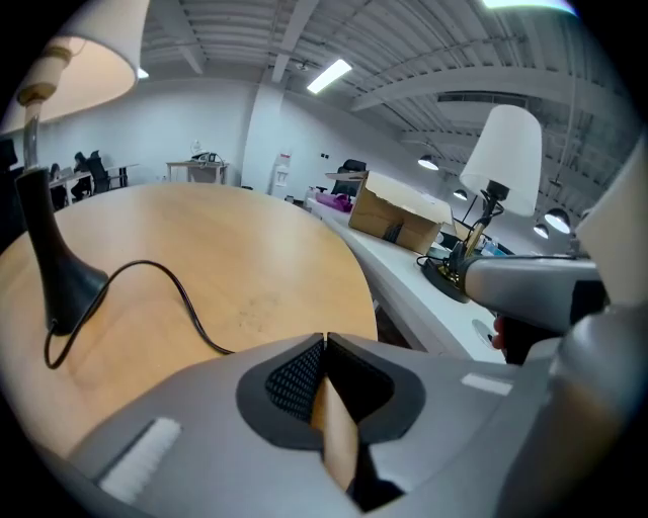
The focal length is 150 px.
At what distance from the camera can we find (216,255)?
19.2 cm

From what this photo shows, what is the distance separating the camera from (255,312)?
0.14 m

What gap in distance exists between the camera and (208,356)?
8.8 centimetres

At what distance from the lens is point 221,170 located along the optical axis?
2.75 m

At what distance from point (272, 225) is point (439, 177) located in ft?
24.67

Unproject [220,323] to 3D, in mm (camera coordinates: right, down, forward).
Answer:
(-93, 60, 116)

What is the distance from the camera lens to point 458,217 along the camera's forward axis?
4369mm

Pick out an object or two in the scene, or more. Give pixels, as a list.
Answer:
- cord [183, 294]

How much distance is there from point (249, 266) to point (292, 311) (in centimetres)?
9.0

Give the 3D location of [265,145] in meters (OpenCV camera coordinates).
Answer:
(-1.269, -2.454, 2.795)

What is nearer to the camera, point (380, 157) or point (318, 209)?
point (318, 209)

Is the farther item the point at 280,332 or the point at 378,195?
the point at 378,195

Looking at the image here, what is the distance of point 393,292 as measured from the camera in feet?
0.84

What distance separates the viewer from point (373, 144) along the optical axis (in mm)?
3597

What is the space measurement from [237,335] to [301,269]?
0.415ft

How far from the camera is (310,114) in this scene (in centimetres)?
275.4

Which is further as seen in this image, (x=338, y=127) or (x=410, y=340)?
(x=338, y=127)

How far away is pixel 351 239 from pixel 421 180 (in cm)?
639.8
